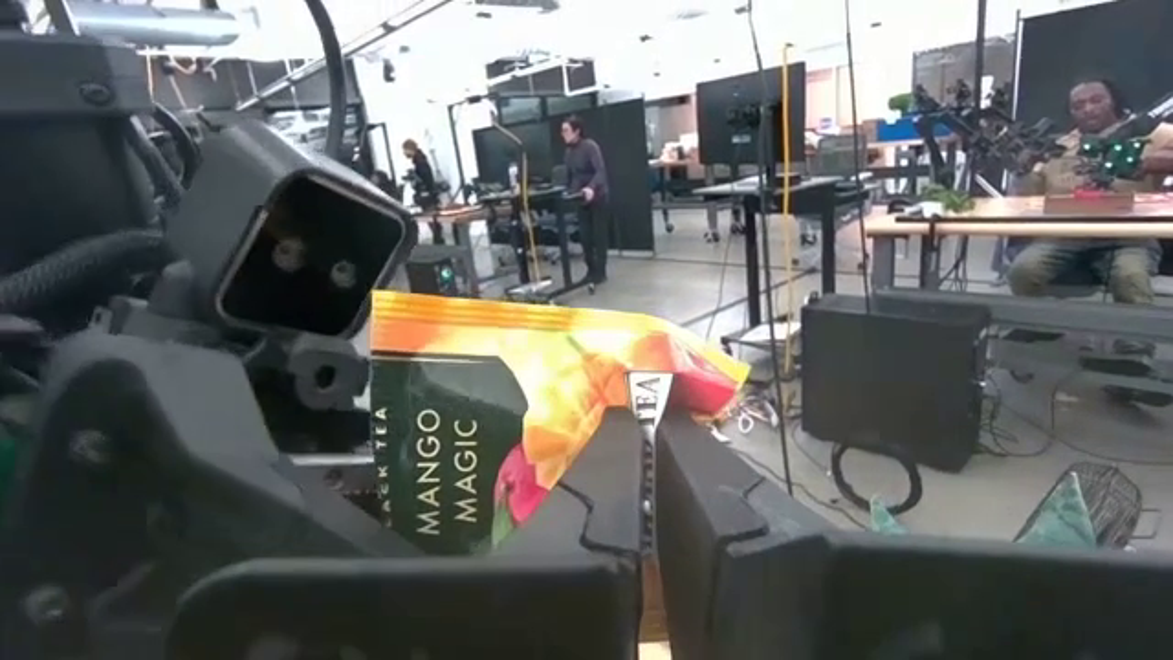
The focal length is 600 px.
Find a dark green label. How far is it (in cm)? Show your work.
Location: (446, 396)
Edge pixels: (374, 453), (506, 453)
Size in pixels = 506 - 374 = 132 px
Actual size ≈ 2.4 cm
Distance = focal length × actual size / size in pixels = 600 × 2.4 / 132 = 10.9 cm
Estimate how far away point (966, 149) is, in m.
2.671
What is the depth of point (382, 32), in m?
4.860
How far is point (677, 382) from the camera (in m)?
0.108
